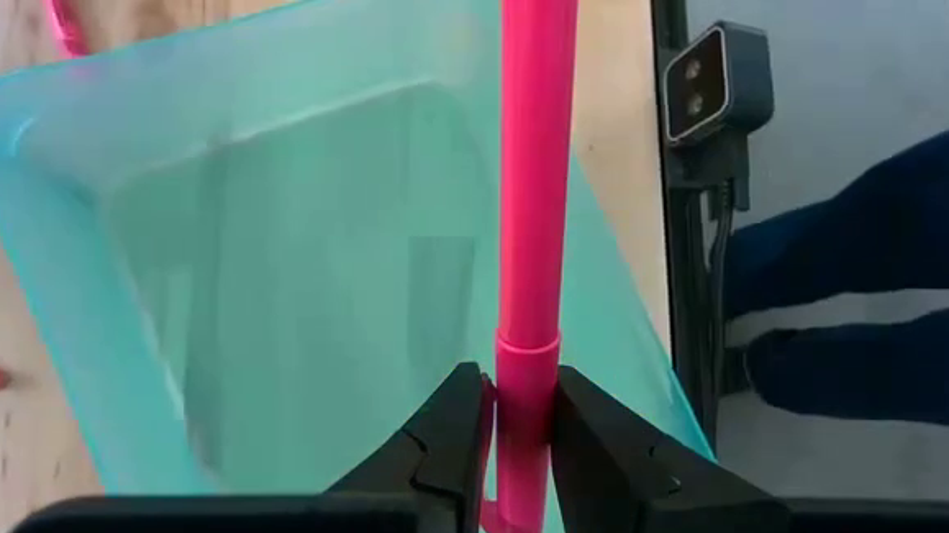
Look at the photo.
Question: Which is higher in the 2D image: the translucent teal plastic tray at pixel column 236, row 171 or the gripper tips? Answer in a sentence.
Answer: The translucent teal plastic tray at pixel column 236, row 171 is higher in the 2D image.

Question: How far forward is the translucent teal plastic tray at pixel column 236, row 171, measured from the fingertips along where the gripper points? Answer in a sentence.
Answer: Looking down the gripper's axis, the fingertips are behind the translucent teal plastic tray at pixel column 236, row 171 by 5.9 inches.

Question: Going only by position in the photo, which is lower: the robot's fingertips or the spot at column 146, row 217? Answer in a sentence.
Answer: The robot's fingertips are lower in the photo.

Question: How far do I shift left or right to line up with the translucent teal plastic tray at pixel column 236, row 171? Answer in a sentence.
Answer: The TCP must translate sideways to align with the translucent teal plastic tray at pixel column 236, row 171, by 4.7 inches to the left.

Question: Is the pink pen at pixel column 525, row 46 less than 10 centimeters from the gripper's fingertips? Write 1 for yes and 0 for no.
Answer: 1

